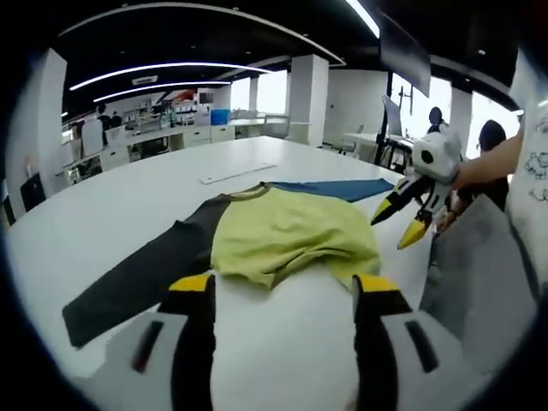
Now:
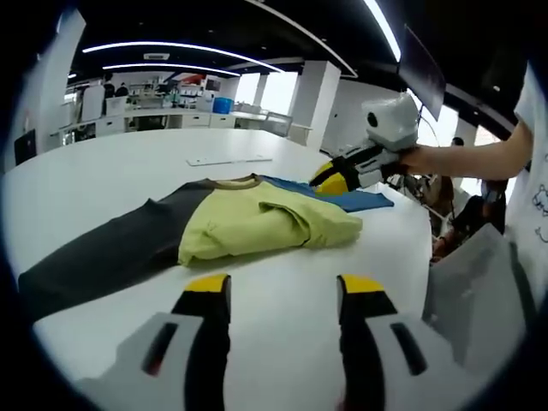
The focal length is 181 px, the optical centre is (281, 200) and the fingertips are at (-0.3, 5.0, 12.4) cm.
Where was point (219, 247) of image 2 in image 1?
[245, 254]
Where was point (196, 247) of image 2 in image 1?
[225, 255]
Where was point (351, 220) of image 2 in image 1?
[358, 212]
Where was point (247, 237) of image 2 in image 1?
[268, 243]
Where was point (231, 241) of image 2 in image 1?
[254, 246]
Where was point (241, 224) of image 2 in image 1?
[261, 230]
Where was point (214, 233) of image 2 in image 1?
[239, 242]
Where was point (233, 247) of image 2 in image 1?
[257, 254]
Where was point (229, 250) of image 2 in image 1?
[254, 255]
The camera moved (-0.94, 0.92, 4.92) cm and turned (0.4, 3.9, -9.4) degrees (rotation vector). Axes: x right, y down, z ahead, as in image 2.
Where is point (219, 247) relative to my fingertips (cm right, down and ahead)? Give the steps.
Match in image 1: (245, 254)
Lens distortion: small
With the camera's turn undone = (245, 254) rotated by (-0.4, -3.9, 9.4) degrees = (223, 249)
Shift in x = 223 - 219 = 4 px, too small to triangulate
Depth ≈ 19.5 cm
Right of the camera ≈ -7.2 cm
Down from the camera ≈ 5.5 cm
From the fingertips = (right, down, depth) - fingertips = (-7.2, 5.5, 19.5) - (-0.3, 5.0, 12.4) = (-6.9, 0.5, 7.1) cm
Would the fingertips close on that exact spot? no
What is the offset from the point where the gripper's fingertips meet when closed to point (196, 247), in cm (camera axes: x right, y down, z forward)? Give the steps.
Match in image 1: (225, 255)
Lens distortion: small
With the camera's turn undone = (225, 255) rotated by (-0.4, -3.9, 9.4) degrees = (202, 247)
Shift in x = 202 - 196 = 6 px, too small to triangulate
Depth ≈ 19.6 cm
Right of the camera ≈ -10.3 cm
Down from the camera ≈ 5.7 cm
From the fingertips = (right, down, depth) - fingertips = (-10.3, 5.7, 19.6) - (-0.3, 5.0, 12.4) = (-10.0, 0.7, 7.2) cm
Would the fingertips close on that exact spot? no
